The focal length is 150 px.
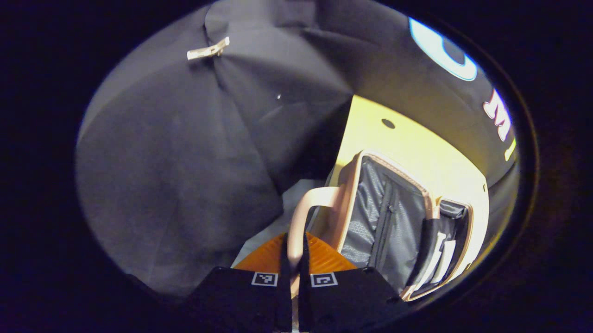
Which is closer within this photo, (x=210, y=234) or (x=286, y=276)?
(x=286, y=276)

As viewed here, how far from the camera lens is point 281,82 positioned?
1.265ft

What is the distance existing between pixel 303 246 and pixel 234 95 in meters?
0.400

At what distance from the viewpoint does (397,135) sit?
16.35 inches

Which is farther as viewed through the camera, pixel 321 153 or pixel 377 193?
pixel 321 153

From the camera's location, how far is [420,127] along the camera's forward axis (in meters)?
0.463

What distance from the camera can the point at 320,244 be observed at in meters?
0.112

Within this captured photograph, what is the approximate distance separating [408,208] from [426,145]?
38.3cm

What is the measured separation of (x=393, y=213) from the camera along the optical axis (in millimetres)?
218

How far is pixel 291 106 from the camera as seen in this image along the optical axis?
1.616ft

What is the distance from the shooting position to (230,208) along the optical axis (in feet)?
1.642

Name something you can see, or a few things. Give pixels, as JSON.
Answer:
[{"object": "suitcase handle", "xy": [307, 208]}]

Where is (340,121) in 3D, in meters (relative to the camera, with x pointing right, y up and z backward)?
(0.193, 0.260, -0.667)

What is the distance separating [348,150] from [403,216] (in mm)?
217

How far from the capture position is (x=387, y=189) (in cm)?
23.5

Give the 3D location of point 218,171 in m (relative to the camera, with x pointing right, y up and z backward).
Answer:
(-0.235, -0.005, -0.393)

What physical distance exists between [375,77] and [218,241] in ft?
3.133

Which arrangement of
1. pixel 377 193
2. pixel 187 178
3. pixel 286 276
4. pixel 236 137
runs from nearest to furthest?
pixel 286 276 < pixel 377 193 < pixel 187 178 < pixel 236 137
